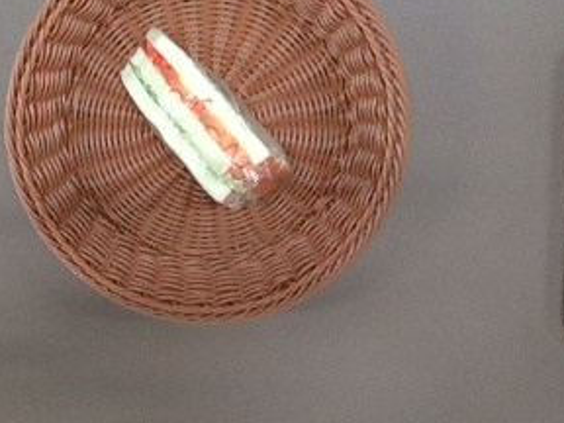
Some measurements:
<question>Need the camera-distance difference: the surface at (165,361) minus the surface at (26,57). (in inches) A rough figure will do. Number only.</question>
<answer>5</answer>
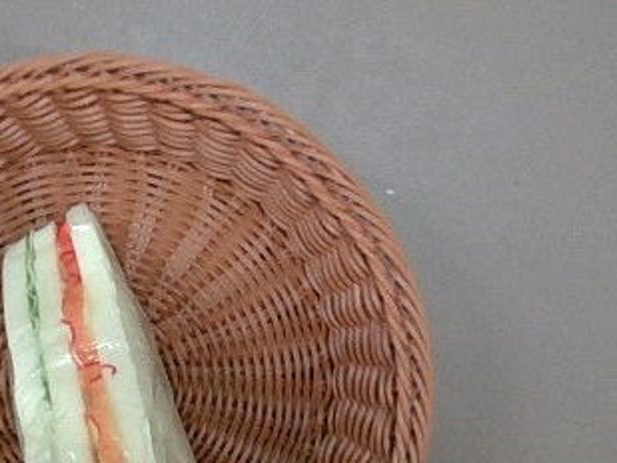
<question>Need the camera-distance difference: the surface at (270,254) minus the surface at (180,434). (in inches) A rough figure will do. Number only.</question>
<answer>2</answer>
